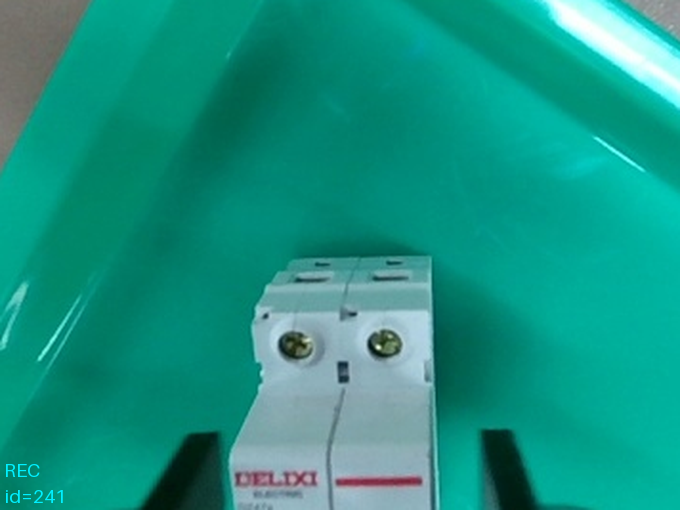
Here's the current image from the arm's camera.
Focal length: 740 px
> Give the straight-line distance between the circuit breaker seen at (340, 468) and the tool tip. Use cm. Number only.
3.4
